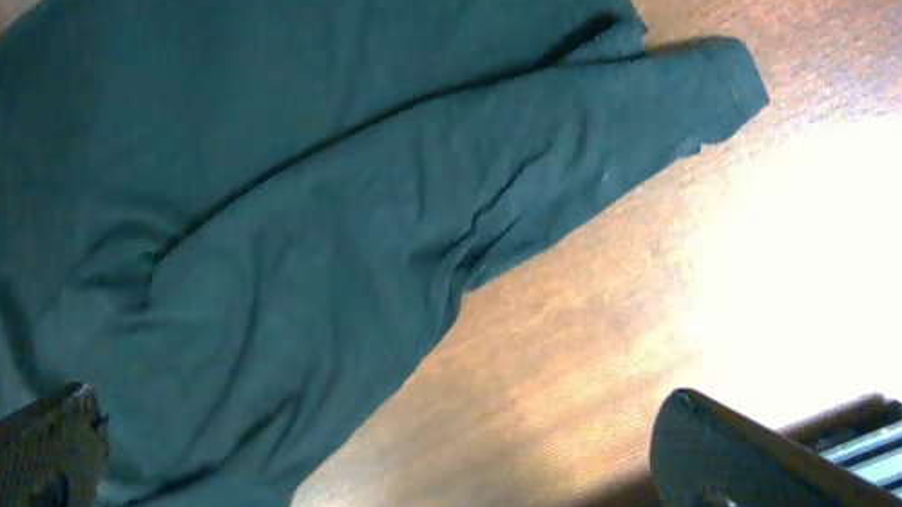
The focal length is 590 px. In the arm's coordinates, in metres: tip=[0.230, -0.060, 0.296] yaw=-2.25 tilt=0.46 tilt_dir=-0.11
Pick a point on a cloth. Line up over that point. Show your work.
Cloth: pixel (196, 191)
Where the gripper would land: (501, 232)
Error right in the image ≈ -0.237 m
Error up in the image ≈ 0.025 m
Image right, in the arm's axes = (cos(yaw), sin(yaw)) = (cos(-2.25), sin(-2.25)) = (-0.628, -0.778)
Image up, in the arm's axes = (-sin(yaw), cos(yaw)) = (0.778, -0.628)
Move = error right × image right + error up × image up = -0.237 × (-0.628, -0.778) + 0.025 × (0.778, -0.628) = (0.168, 0.169) m
New position = tip + move = (0.230, -0.060) + (0.168, 0.169) = (0.398, 0.109) m
Distance to move = √(0.168² + 0.169²) = 0.238 m
Lined up before moving (within 0.02 m)? 0.238 ≥ 0.02, so no
